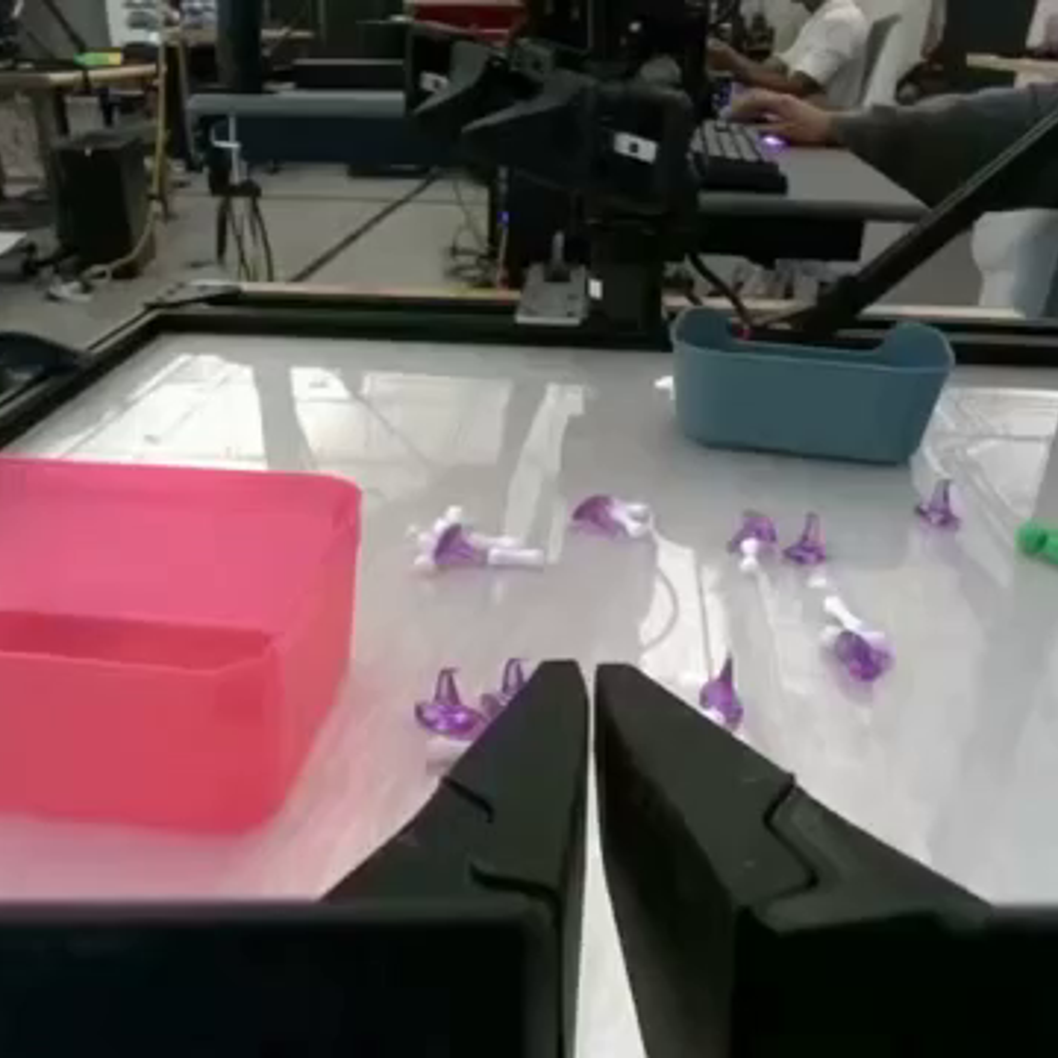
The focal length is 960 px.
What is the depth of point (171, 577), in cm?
37.7
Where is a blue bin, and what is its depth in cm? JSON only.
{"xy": [821, 401], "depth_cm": 52.1}
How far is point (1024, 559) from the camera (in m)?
0.44
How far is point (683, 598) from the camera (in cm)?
41.0
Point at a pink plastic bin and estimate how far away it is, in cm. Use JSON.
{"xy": [89, 686], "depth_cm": 25.3}
